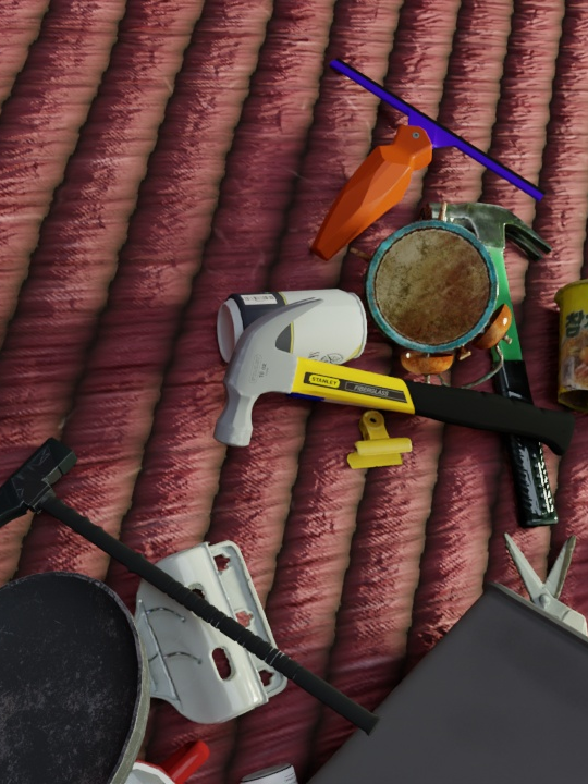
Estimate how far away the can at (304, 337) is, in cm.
84.3
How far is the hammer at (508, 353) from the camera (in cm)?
94.6
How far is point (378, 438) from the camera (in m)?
0.841
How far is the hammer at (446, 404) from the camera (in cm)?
84.2
